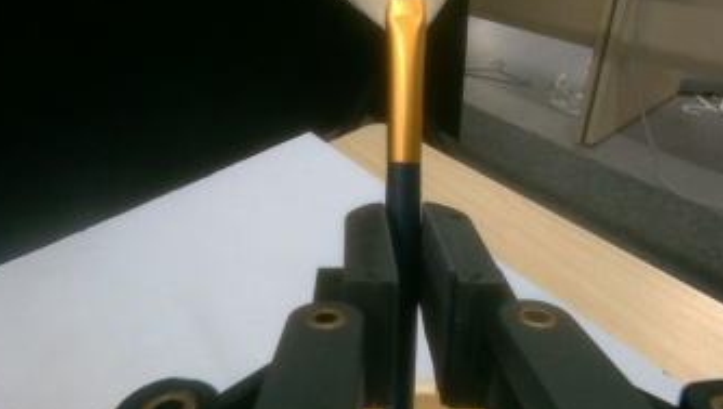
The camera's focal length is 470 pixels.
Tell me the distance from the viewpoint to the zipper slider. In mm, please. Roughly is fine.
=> no zipper slider in view
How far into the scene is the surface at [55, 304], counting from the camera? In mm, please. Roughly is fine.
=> 357 mm
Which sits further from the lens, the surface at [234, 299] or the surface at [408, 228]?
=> the surface at [234, 299]
